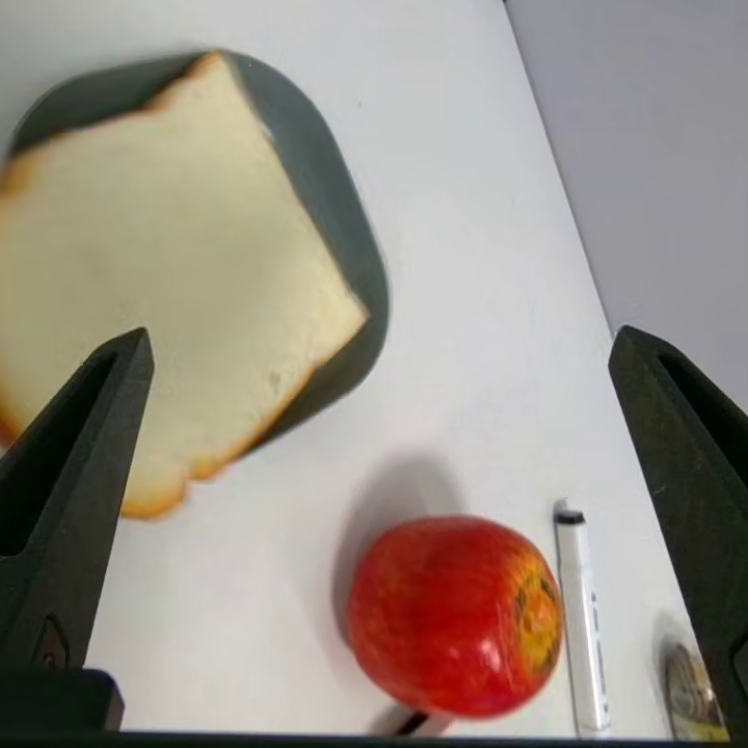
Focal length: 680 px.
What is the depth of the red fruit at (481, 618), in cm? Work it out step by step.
Real span ≈ 8.4 cm
Edge pixels: (346, 605), (563, 627)
Span in pixels = √((563 − 346)² + (627 − 605)²) = 218 px
Depth = focal length × real span ÷ span in pixels = 680 × 8.4 ÷ 218 = 26.2 cm
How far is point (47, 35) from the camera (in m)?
0.226
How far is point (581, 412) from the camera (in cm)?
40.6
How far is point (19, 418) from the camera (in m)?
0.174
